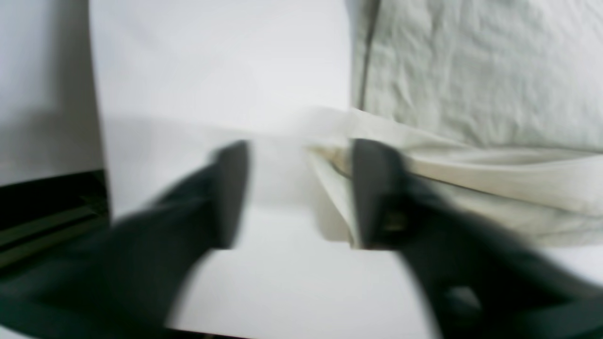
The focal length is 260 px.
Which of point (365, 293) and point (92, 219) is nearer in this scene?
point (365, 293)

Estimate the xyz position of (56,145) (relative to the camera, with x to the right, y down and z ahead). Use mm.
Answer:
(-366, -39, 369)

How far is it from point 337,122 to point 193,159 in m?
0.133

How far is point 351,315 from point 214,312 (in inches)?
5.39

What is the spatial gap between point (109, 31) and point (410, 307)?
35.8 centimetres

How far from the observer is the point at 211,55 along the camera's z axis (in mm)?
217

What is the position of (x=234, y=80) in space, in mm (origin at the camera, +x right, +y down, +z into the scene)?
(-61, -78, 218)

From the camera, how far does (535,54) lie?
7.50 inches

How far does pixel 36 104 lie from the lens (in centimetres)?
32.9

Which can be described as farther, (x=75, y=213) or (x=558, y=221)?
(x=75, y=213)

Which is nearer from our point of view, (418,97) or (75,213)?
(418,97)

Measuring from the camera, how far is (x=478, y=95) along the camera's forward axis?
19.8cm

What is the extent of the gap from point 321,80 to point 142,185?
7.52 inches

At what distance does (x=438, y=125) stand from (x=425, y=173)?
1.59 inches

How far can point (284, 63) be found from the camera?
0.210 meters

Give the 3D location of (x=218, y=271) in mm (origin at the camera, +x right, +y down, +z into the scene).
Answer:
(-85, 97, 248)

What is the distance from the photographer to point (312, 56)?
8.11 inches

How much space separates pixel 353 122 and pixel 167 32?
0.177 meters

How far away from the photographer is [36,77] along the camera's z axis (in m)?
0.319

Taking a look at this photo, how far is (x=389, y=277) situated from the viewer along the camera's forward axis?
22.2 cm

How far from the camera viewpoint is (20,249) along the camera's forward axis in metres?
0.768
